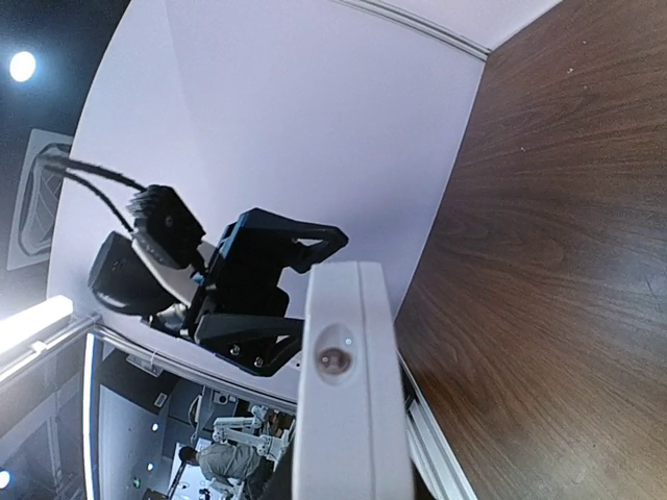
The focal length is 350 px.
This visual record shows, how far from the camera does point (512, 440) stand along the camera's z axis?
0.292m

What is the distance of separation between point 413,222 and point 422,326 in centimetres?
26.5

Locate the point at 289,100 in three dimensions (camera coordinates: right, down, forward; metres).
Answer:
(-0.111, -0.334, 0.751)

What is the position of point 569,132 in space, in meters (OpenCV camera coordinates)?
(0.286, -0.142, 0.357)

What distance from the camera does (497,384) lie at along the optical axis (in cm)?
35.5

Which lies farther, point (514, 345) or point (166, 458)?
point (166, 458)

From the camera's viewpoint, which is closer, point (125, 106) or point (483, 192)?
point (483, 192)

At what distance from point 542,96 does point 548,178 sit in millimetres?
160

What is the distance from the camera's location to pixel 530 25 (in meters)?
0.516

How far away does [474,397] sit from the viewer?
0.389 meters

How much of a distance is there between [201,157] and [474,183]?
593mm

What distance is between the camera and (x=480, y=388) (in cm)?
38.3

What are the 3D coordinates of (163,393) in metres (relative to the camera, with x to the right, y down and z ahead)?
(-0.490, 0.407, 0.849)

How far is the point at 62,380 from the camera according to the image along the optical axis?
2.867 m

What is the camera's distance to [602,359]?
0.226 m

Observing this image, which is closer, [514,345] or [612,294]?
[612,294]

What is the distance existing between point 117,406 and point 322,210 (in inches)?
188.18

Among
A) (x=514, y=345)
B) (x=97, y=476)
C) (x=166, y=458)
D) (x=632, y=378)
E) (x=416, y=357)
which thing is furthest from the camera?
(x=166, y=458)

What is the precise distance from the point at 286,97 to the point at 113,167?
465mm

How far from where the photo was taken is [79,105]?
1.827 meters

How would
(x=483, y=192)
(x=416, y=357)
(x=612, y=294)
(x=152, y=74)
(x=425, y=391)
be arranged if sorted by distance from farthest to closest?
(x=152, y=74) > (x=416, y=357) > (x=483, y=192) > (x=425, y=391) > (x=612, y=294)

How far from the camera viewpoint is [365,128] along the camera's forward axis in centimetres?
76.7

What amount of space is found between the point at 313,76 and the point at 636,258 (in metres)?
0.728
